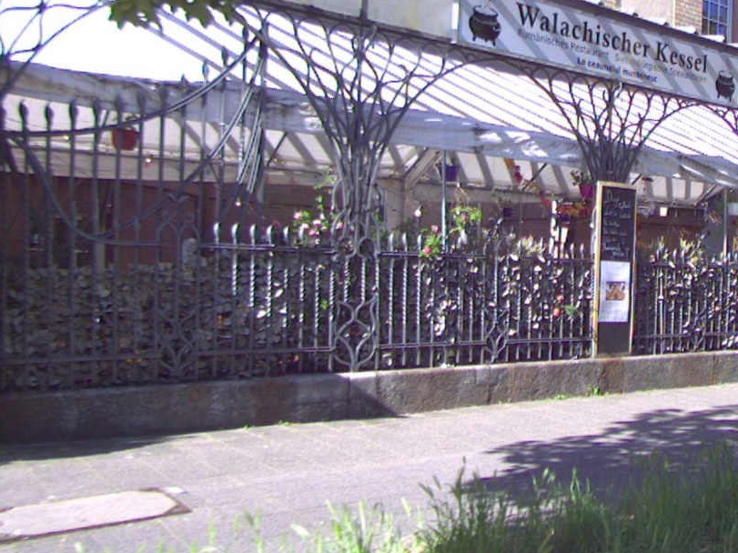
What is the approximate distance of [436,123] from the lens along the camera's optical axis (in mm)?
7813

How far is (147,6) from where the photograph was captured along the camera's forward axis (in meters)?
3.07

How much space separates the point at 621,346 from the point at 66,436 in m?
5.14

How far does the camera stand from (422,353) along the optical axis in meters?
7.80

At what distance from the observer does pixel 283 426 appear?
6.63 metres

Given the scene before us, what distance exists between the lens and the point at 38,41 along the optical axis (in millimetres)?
6197

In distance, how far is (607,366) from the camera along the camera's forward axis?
8660 mm

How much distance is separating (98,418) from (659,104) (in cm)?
805

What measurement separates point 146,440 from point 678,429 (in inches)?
149

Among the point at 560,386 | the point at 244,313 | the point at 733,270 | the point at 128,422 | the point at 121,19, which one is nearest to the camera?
the point at 121,19

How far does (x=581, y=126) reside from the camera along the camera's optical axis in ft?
29.8

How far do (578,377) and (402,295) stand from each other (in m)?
2.02

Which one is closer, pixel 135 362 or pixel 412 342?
pixel 135 362

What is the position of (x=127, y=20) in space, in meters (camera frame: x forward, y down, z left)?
(3.11, -0.80, 0.76)

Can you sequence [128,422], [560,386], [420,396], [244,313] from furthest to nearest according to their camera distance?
[560,386]
[420,396]
[244,313]
[128,422]

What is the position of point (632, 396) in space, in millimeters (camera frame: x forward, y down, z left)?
(8238, 1084, -2485)

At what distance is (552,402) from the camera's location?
7.72m

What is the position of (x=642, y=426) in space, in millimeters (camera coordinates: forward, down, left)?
(6669, 1107, -2092)

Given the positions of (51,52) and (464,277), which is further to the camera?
(464,277)

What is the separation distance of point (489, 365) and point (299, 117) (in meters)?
2.59

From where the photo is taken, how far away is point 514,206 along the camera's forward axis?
12.9 m

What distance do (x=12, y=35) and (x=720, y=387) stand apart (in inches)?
270

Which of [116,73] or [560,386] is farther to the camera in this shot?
[560,386]
